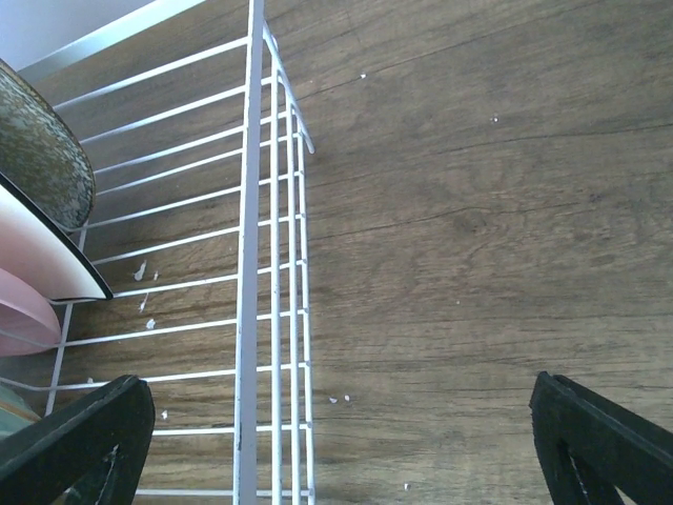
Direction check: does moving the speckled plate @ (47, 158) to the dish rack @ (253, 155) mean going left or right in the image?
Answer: right
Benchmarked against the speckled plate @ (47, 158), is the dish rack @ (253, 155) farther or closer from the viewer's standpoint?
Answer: closer
